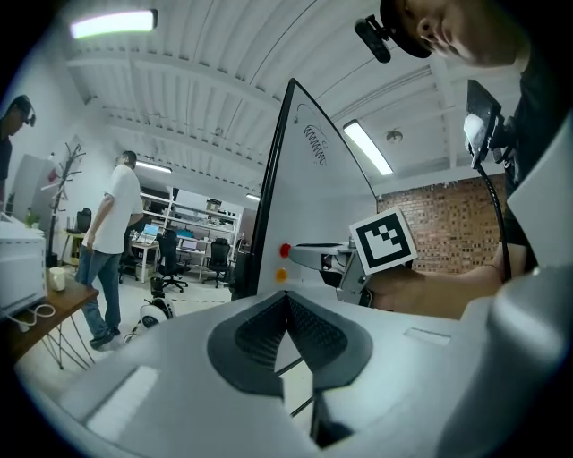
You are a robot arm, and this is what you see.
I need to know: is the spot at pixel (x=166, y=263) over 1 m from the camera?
Yes.
